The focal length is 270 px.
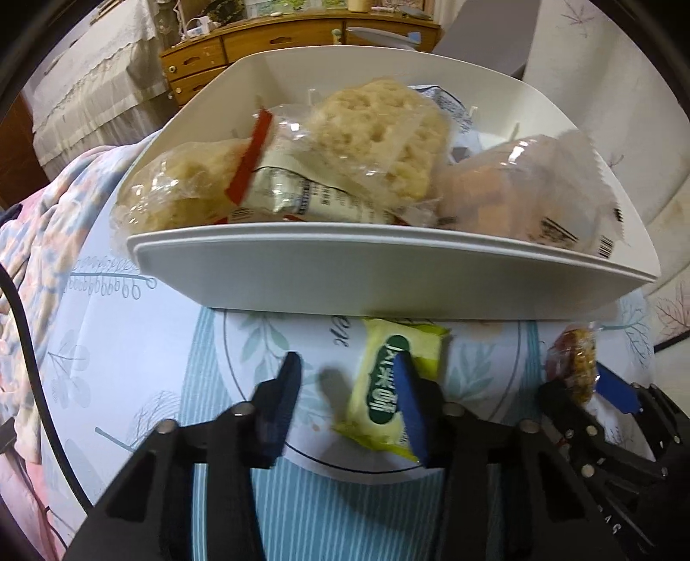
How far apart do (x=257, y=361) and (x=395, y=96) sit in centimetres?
16.4

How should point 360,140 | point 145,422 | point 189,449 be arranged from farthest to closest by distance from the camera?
point 145,422 > point 360,140 > point 189,449

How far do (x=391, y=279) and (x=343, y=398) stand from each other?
7.5 centimetres

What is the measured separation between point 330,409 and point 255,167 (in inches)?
4.84

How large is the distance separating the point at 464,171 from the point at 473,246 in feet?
0.163

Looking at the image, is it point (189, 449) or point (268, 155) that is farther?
point (268, 155)

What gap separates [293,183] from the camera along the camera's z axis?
0.322 ft

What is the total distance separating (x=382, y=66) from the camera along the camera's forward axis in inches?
7.41

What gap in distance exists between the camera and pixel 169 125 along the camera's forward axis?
0.110 metres

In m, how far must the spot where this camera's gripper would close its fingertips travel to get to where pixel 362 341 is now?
0.022

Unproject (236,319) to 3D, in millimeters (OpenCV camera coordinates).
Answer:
(-65, 16, 154)

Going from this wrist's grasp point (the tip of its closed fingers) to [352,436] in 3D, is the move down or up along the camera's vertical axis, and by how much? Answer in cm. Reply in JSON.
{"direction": "down", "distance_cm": 3.5}

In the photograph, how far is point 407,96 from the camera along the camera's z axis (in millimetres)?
112

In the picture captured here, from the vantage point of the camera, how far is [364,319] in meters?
0.142

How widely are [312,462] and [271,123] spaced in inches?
6.92

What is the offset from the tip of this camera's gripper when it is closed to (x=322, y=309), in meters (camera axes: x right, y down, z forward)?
(-0.011, -0.026, 0.007)

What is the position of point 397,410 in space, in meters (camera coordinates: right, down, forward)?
(0.026, 0.056, 0.116)

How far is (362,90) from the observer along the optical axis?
104 millimetres

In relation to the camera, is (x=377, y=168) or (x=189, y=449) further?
(x=377, y=168)

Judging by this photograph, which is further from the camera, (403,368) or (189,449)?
(403,368)

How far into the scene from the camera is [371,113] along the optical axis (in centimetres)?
9.5

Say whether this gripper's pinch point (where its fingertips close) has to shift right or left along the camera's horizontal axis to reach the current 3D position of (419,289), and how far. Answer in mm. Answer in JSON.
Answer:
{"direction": "right", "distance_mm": 31}

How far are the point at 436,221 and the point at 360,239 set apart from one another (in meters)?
0.049

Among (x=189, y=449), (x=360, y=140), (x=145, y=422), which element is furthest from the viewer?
(x=145, y=422)

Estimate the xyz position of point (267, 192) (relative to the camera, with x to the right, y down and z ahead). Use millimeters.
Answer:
(-30, -39, 96)

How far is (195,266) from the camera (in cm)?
9.3

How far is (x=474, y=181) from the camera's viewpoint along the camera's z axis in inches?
3.79
